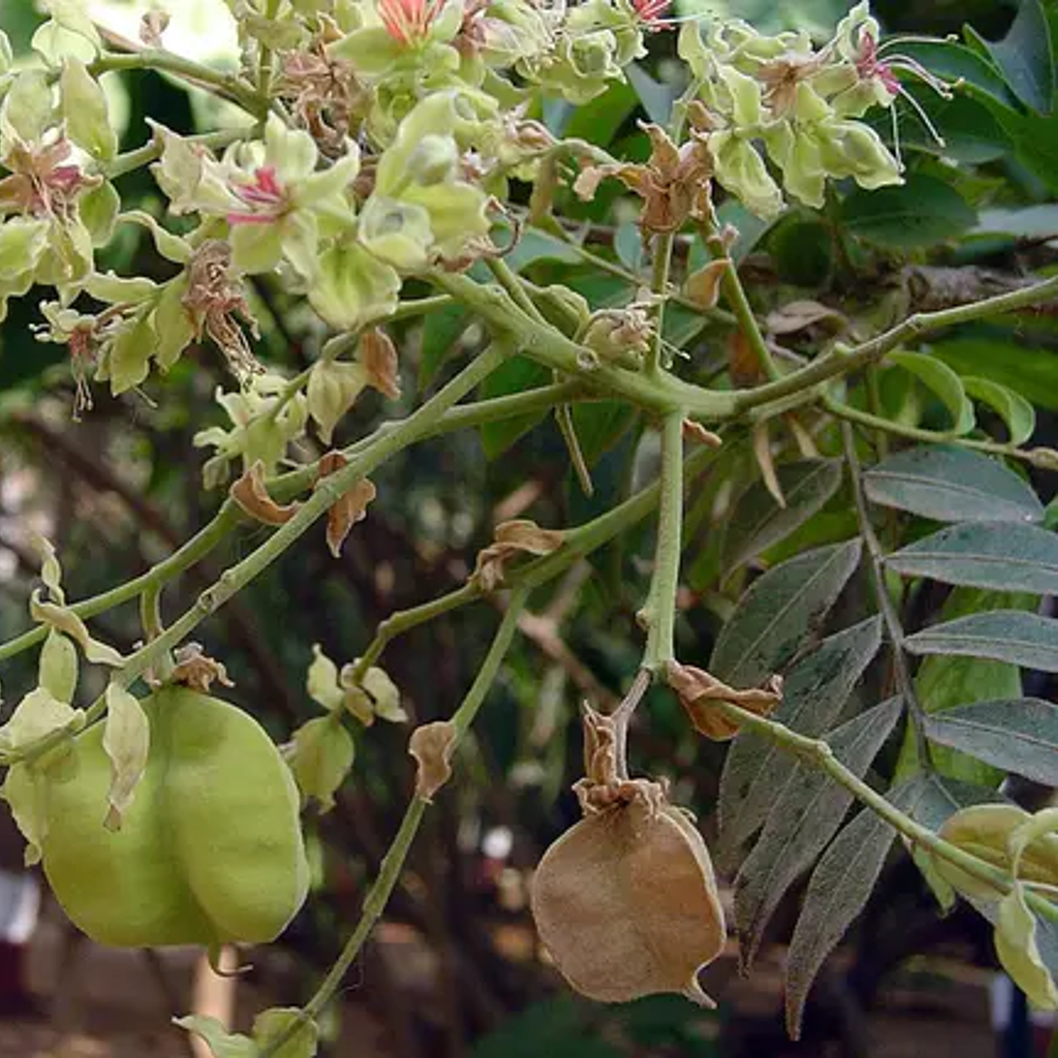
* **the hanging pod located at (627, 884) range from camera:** 447mm.
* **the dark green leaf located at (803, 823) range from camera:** 513mm.
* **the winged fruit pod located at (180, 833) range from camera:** 492mm.
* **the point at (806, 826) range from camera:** 512mm.
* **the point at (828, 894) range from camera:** 496mm.
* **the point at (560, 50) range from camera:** 500mm.
